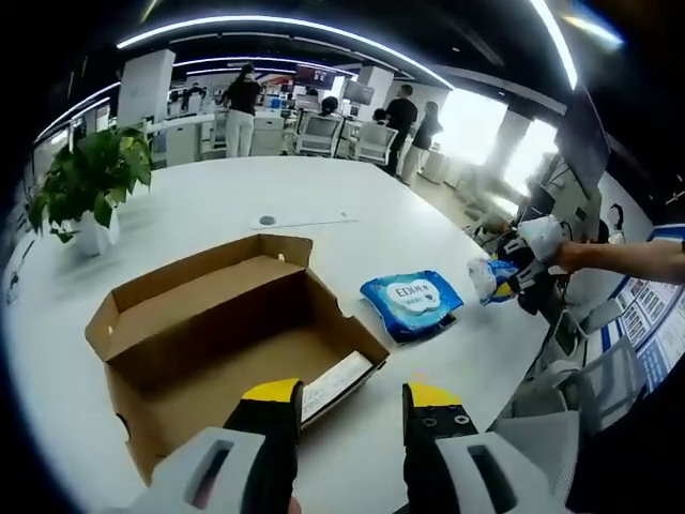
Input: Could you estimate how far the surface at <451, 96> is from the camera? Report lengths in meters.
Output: The depth is 3.250 m.
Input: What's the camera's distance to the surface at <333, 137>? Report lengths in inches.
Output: Approximately 90.5 in.
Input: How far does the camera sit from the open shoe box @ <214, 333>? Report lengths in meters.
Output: Roughly 0.232 m from the viewpoint.
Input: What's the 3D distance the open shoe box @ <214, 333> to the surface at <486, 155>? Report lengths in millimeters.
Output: Somewhere around 4699 mm.
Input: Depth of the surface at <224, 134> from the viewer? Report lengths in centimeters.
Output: The depth is 193.6 cm.
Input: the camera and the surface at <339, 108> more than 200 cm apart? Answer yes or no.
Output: Yes
